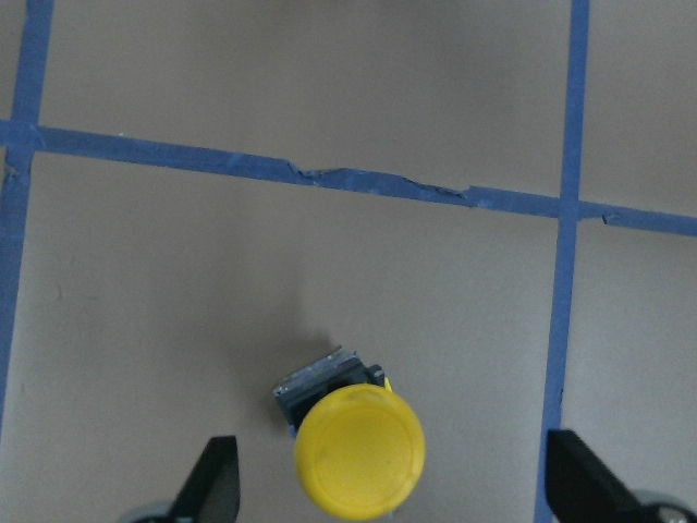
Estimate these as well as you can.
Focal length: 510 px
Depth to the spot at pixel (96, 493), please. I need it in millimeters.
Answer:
It's roughly 204 millimeters from the lens.
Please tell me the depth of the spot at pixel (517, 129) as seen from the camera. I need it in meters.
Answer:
Its depth is about 0.237 meters.
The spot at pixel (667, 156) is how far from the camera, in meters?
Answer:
That's 0.251 meters.
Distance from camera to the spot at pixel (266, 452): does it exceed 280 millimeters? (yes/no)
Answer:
no
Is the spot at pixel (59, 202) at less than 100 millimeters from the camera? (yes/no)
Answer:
no
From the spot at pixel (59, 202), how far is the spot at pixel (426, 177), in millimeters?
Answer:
Just about 153 millimeters.
